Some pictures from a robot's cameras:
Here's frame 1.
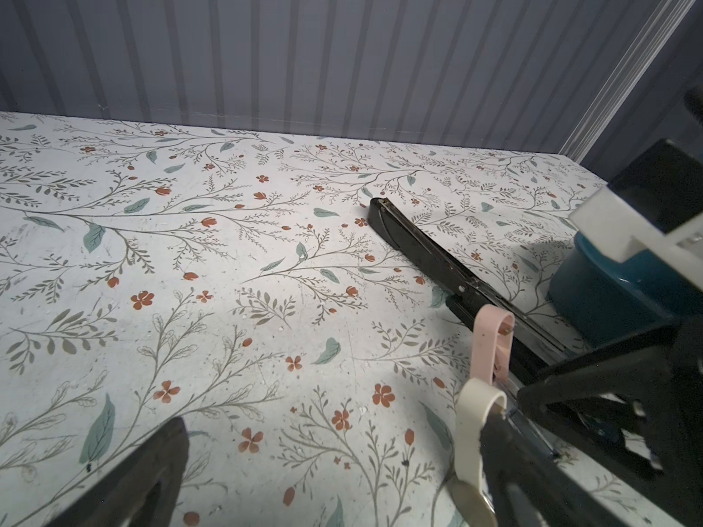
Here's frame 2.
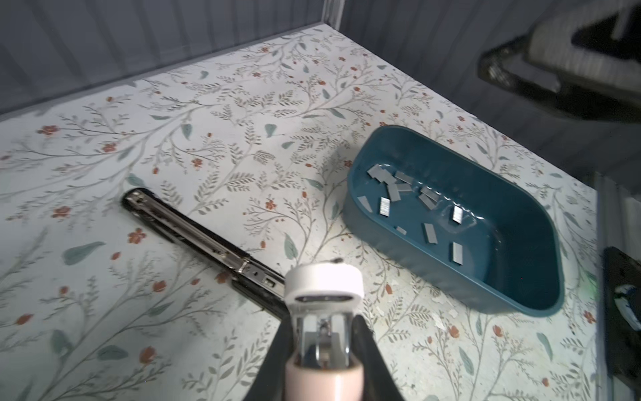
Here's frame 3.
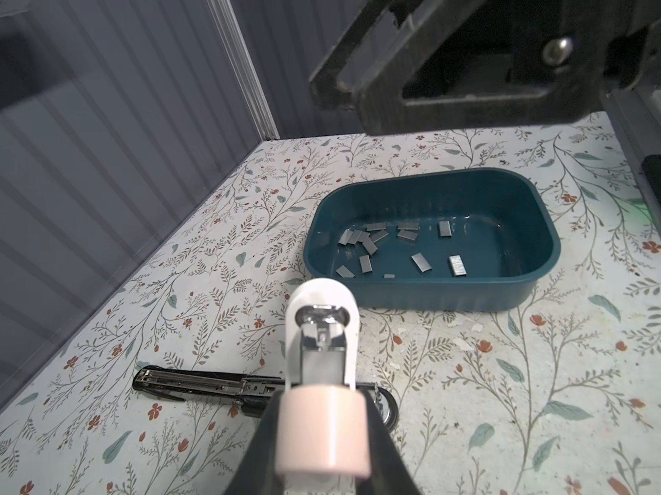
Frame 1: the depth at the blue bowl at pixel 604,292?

It's roughly 27.0 centimetres from the lens.

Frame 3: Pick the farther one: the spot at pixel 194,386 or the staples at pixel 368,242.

the staples at pixel 368,242

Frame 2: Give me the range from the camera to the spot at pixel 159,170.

I'd say 28.3 centimetres.

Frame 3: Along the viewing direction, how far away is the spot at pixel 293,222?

48.3 centimetres, roughly.

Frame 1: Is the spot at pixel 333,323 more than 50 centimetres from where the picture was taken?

nope

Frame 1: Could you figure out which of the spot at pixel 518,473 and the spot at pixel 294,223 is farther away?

The spot at pixel 294,223 is more distant.

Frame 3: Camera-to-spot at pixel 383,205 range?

About 40.1 centimetres.

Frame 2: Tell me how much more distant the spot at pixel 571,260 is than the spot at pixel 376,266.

It's 6.5 centimetres farther away.

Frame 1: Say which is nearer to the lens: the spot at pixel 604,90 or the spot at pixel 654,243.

That's the spot at pixel 654,243.

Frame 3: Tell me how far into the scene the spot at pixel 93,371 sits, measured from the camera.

About 36.5 centimetres.

